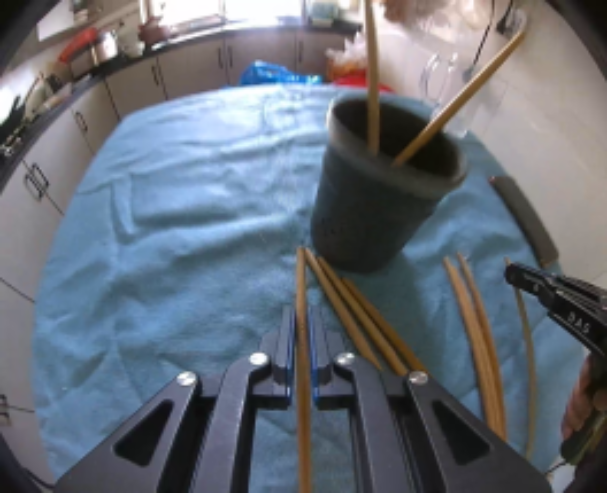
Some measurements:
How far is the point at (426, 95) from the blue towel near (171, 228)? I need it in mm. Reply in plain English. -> Measured in 3D, the distance from the point at (426, 95) to the blue towel near (171, 228) is 461 millimeters.
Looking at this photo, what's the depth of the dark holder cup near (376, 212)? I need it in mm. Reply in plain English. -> The camera sees the dark holder cup near (376, 212) at a depth of 113 millimeters.
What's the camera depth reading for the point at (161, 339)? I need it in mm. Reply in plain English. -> Seen from the camera, the point at (161, 339) lies at a depth of 134 millimeters.
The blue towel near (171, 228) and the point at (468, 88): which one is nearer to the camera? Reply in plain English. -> Of the blue towel near (171, 228) and the point at (468, 88), the one in front from the camera's view is the point at (468, 88).
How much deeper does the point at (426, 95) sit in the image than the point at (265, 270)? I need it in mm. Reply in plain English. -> Behind the point at (265, 270), at a greater camera distance, sits the point at (426, 95), by 147 millimeters.
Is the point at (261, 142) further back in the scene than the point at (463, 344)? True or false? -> True.
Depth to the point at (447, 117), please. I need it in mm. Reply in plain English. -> Relative to the camera, the point at (447, 117) sits at a depth of 102 millimeters.
